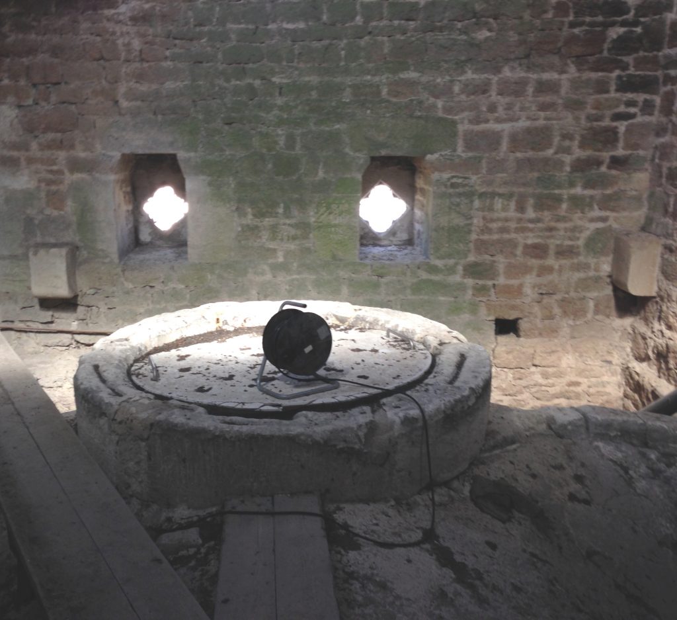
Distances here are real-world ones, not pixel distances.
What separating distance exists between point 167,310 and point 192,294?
9.5 inches

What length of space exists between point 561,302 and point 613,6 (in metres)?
2.21

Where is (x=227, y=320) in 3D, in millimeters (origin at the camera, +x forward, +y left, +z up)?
(4137, 682, -65)

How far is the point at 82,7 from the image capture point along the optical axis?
5.04 metres

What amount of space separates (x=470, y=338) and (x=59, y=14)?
158 inches

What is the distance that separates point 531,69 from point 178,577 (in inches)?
172

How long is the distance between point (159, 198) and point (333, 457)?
12.6 ft

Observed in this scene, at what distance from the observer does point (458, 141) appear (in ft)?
16.9

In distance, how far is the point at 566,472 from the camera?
10.4ft

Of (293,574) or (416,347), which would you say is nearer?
(293,574)

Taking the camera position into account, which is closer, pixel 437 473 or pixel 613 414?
pixel 437 473

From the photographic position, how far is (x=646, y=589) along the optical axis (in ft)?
8.29

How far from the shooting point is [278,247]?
17.6ft

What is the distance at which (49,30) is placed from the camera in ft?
16.7

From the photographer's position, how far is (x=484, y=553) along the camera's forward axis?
102 inches

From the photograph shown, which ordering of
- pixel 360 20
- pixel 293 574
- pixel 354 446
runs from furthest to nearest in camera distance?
pixel 360 20, pixel 354 446, pixel 293 574

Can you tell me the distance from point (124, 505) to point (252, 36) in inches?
148

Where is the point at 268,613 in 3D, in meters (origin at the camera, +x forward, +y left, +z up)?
(2.06, 0.21, -0.93)

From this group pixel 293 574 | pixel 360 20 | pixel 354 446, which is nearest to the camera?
pixel 293 574

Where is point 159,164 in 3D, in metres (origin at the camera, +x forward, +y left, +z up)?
(5.76, 1.53, 1.24)

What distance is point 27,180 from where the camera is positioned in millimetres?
5305

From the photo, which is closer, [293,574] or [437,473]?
[293,574]

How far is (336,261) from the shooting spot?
17.6 ft
